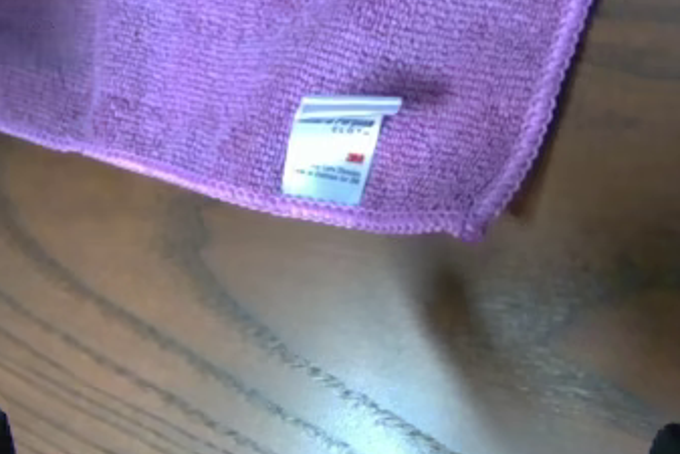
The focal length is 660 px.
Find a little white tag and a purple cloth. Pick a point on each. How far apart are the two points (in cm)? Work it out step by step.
Little white tag: pixel (335, 122), depth ≈ 15.0 cm
Purple cloth: pixel (116, 11), depth ≈ 18.9 cm
Gap across the image ≈ 7.4 cm
Depth gap = 18.9 - 15.0 = 3.9 cm
Total distance = sqrt(gap across the image^2 + depth gap^2) = sqrt(7.4^2 + 3.9^2) = 8.4 cm
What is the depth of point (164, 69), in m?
0.18
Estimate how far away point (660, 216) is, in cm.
12.7
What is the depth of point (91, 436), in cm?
19.6
